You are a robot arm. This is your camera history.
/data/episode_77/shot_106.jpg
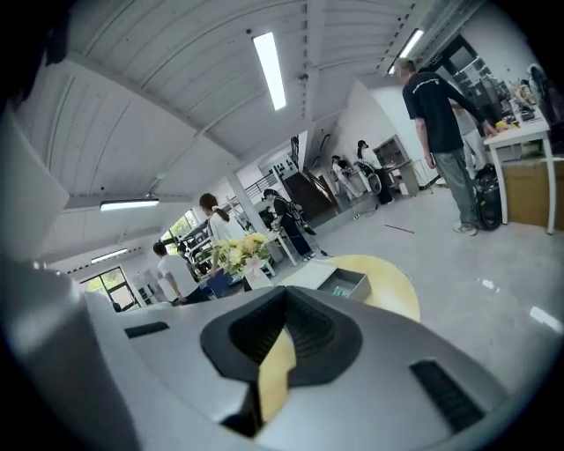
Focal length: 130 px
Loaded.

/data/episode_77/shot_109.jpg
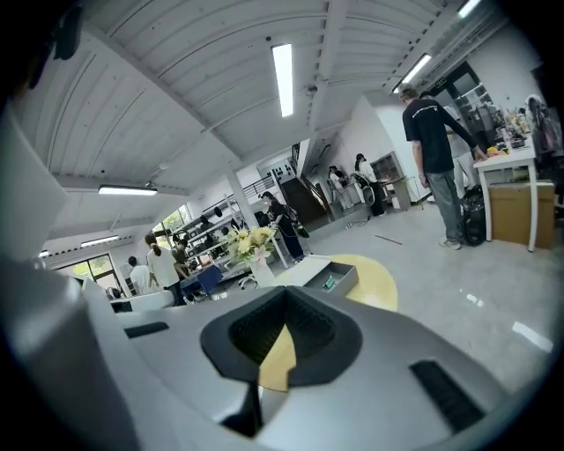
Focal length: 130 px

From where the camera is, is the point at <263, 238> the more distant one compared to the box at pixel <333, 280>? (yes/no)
yes

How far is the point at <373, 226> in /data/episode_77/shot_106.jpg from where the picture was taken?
2.19 m

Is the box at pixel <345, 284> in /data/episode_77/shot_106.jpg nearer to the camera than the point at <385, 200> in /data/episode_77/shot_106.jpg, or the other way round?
the box at pixel <345, 284> in /data/episode_77/shot_106.jpg

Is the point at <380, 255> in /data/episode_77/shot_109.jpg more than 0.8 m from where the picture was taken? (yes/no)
yes

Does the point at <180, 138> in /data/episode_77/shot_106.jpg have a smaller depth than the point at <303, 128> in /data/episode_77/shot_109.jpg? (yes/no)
yes

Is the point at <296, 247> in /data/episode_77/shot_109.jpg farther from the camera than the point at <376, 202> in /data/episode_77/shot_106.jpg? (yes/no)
no

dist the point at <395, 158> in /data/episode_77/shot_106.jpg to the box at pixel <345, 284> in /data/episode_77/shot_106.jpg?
3.35 m

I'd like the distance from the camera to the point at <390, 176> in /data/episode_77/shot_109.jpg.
2.57 m

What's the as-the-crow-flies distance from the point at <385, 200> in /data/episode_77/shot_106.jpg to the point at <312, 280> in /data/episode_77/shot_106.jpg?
3.24 m

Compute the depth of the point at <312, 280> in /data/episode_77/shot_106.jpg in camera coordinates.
0.38 m

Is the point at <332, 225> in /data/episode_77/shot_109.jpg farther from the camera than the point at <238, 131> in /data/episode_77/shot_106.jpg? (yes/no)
yes

